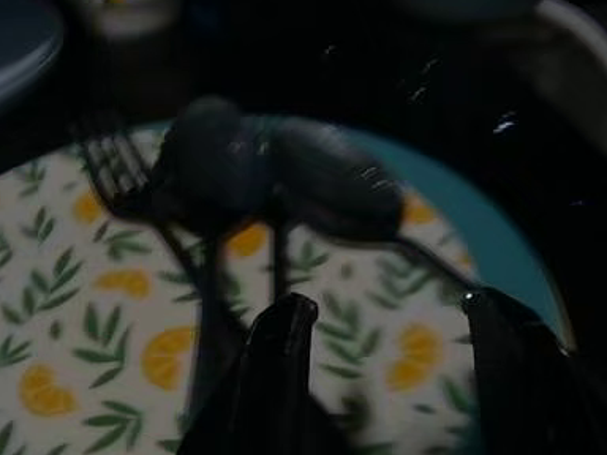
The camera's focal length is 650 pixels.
- sensor-to-fork at (x=125, y=177) distance: 25 cm.
- closest to lens, pixel (x=486, y=351) or pixel (x=413, y=327): Pixel (x=486, y=351).
- pixel (x=81, y=378) z-depth: 19 cm.
- pixel (x=299, y=406) depth: 9 cm.
- depth of pixel (x=233, y=198): 24 cm.
